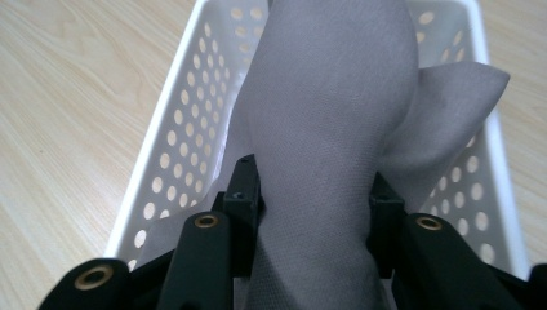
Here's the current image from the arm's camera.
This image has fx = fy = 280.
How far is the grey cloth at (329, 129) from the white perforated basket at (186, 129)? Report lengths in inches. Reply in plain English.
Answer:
approx 5 in
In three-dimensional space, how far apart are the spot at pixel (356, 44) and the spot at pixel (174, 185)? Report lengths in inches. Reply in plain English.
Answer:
Around 5 in.
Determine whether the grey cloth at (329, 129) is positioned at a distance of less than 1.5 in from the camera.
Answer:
no
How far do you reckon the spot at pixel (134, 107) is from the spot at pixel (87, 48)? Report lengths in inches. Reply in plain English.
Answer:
Just about 4 in.
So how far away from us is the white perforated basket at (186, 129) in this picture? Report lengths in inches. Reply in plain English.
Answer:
It's roughly 7 in from the lens.
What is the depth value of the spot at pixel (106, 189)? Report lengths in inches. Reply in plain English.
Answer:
9 in.
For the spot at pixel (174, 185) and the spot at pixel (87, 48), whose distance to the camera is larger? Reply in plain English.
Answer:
The spot at pixel (87, 48).
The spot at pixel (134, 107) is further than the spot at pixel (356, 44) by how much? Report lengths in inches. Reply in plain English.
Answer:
Approximately 6 in.
